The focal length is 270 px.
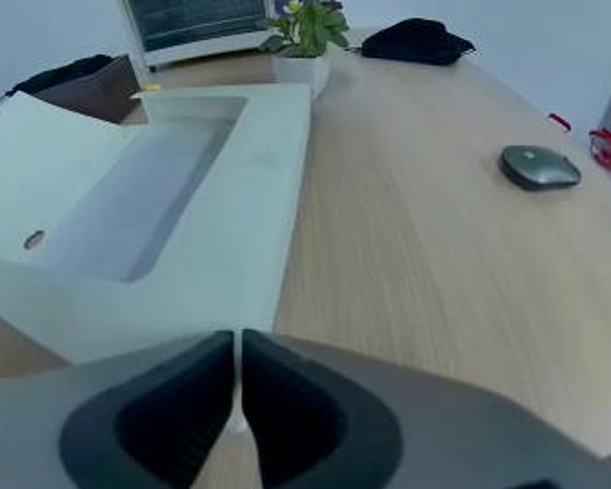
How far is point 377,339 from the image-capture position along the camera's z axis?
0.558ft

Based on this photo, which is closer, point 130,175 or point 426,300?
point 426,300

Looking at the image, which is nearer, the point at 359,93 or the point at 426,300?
the point at 426,300

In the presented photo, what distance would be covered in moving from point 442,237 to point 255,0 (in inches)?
23.66

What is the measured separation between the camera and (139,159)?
282 millimetres

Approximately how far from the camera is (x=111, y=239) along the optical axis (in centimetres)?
21.0

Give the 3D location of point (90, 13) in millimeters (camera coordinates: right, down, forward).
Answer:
(-677, -761, 520)

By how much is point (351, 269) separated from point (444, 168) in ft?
0.525

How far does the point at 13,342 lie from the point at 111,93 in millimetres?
404

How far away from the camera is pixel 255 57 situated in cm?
54.1

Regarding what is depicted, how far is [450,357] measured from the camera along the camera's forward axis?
0.162 metres

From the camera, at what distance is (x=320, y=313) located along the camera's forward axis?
180mm

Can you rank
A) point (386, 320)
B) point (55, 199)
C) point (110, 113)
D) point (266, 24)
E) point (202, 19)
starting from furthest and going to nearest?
point (202, 19) → point (110, 113) → point (266, 24) → point (55, 199) → point (386, 320)

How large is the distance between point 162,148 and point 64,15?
3.014 feet

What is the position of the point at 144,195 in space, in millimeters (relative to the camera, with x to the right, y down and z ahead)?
(-164, -48, 245)

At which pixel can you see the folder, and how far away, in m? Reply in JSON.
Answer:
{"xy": [110, 213], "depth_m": 0.229}

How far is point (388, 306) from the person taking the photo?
0.183 m

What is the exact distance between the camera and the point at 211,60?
0.549m
